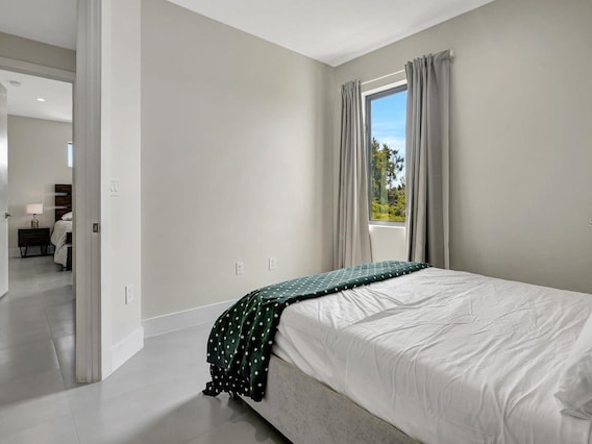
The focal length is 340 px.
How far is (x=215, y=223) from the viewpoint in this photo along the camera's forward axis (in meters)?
3.16

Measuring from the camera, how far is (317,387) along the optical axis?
1307 mm

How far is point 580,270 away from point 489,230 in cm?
65

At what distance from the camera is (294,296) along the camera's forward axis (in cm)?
164

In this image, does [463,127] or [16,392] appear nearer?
[16,392]

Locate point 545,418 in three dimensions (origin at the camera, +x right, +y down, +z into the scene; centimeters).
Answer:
(61, 48, 81)

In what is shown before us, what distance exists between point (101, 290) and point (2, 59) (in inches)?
112

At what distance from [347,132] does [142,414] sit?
3.20 metres

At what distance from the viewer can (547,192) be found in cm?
244

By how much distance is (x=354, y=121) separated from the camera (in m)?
3.76

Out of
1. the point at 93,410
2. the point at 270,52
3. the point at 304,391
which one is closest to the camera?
the point at 304,391

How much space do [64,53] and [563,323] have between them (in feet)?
15.6

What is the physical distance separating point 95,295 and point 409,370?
1878 mm

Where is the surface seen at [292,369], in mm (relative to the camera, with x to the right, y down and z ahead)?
(-14, 618, 1422)

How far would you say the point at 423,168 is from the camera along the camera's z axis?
9.99ft

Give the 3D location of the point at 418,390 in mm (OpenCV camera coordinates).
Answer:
(371, 509, 1016)

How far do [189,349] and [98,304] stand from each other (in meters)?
0.76

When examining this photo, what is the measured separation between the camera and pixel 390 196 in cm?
364

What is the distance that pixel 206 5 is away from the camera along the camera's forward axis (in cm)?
287

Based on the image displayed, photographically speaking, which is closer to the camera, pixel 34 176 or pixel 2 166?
pixel 2 166

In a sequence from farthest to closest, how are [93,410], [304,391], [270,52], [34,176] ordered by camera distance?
[34,176] > [270,52] > [93,410] > [304,391]

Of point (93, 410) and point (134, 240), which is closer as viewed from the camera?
point (93, 410)

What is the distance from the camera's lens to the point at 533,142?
8.20ft
